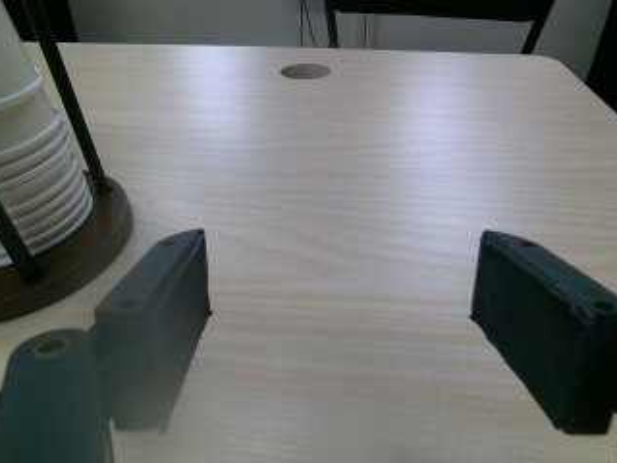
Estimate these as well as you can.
Out of pixel (107, 240) and pixel (461, 166), which one is the farther away?
Answer: pixel (461, 166)
Depth order question: does pixel (174, 413) come after the dark-based holder at pixel (41, 265) going away from the camera? True or false?
Answer: false
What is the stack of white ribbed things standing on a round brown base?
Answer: It looks like a stack of white disposable cups in a holder.
How much distance separates the camera from pixel (257, 136)? Round it.
Answer: roughly 29 cm
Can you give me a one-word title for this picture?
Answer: Tabletop
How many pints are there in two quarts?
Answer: Four pints
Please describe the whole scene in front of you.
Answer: My two dark gripper fingers are open above a light wood-grain table that is mostly clear. On the left is a stack of white, ribbed, cup-like items in a holder with a round brown base and dark rods. A round hole is visible toward the far side of the table, with part of a dark frame beyond it.
